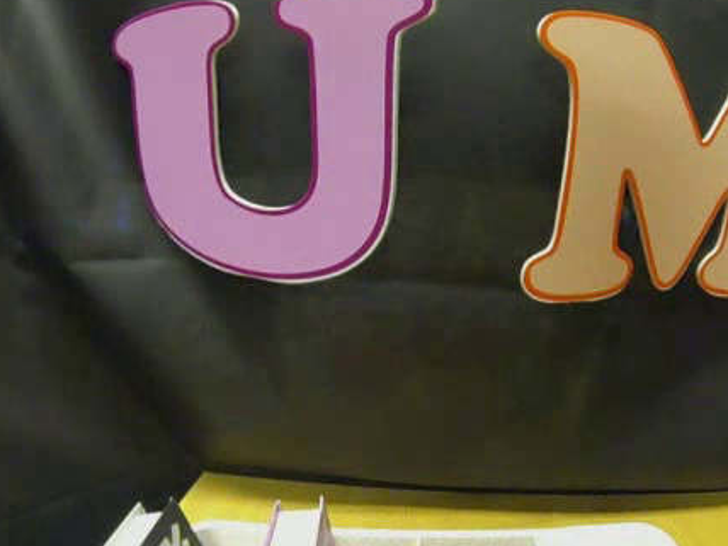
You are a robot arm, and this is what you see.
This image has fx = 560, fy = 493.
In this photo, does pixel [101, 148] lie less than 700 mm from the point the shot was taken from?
Yes.

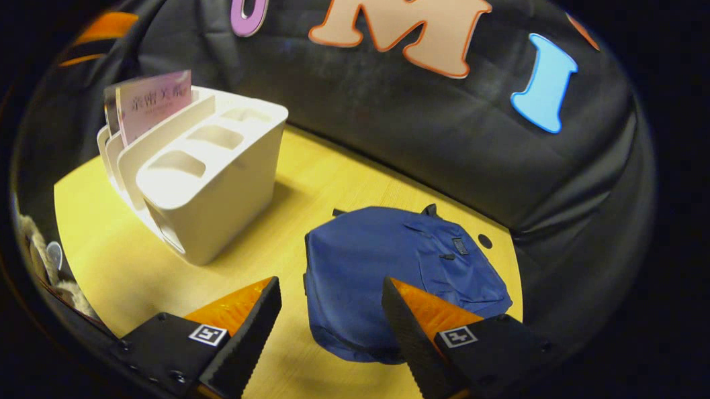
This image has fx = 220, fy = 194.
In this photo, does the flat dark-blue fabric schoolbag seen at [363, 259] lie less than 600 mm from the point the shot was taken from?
Yes.

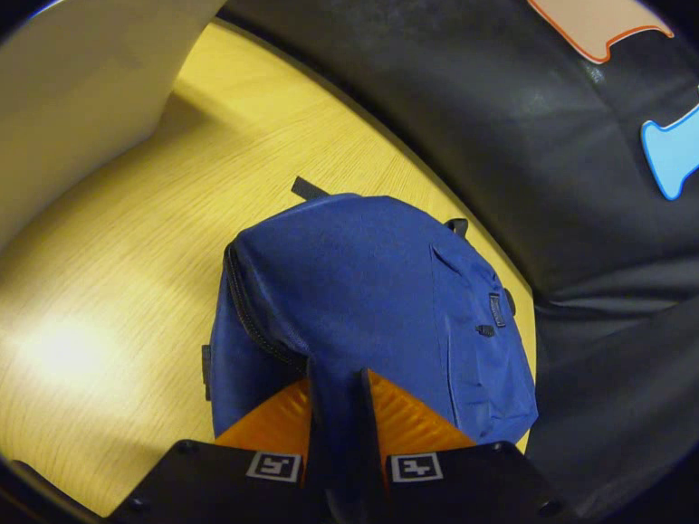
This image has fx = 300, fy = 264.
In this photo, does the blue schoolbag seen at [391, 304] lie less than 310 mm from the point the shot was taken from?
Yes.

